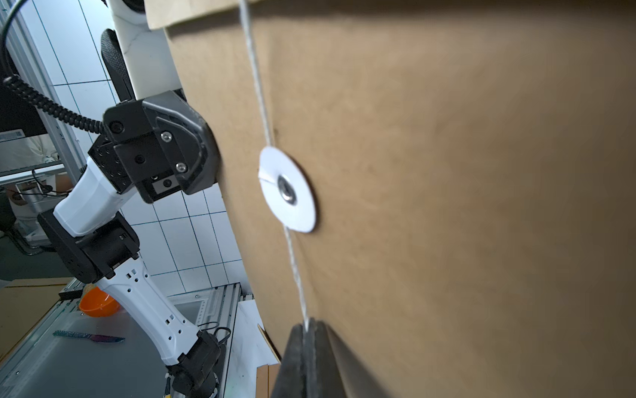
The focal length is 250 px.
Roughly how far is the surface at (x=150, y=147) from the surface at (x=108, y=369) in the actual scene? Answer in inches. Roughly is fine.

28 in.

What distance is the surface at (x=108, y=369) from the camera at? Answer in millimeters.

596 mm.

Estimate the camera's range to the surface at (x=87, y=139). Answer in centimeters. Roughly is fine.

56 cm.

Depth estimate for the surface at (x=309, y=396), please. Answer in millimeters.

66 mm.

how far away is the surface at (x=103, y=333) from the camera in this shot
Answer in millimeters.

681 mm.

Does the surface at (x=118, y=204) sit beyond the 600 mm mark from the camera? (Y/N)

N.

